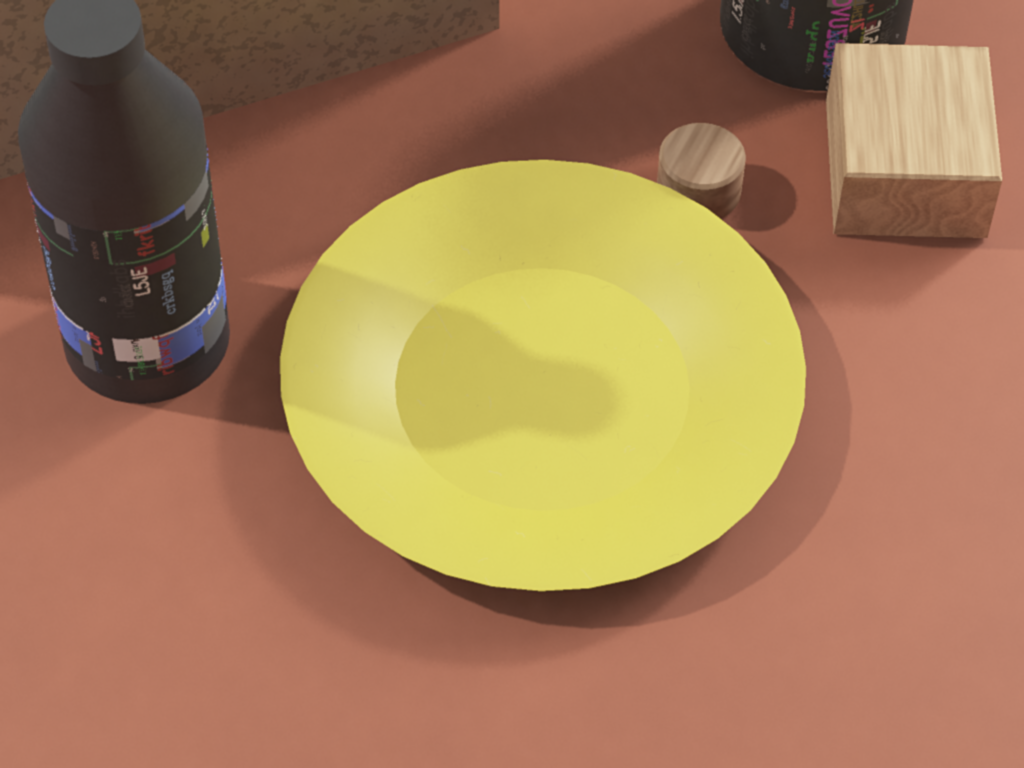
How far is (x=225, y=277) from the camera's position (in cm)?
98.3

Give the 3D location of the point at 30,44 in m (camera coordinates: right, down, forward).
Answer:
(-0.173, -0.122, 0.958)

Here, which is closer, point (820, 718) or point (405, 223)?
point (820, 718)

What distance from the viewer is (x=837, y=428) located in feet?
3.110

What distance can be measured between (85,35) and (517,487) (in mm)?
221

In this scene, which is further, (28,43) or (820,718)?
(28,43)

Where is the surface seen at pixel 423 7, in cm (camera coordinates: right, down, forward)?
(-3.4, -14.5, 102.7)

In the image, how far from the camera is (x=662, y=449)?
36.90 inches

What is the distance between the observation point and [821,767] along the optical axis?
87.2 cm

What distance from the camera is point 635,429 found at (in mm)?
942

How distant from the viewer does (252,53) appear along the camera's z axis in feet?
3.310

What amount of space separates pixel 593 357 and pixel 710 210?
7.8 cm

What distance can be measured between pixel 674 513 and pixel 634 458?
32 mm

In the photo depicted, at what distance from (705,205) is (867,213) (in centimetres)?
6.0

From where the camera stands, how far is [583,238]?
984mm

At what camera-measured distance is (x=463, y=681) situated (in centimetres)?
88.8

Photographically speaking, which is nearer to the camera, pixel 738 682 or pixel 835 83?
pixel 738 682
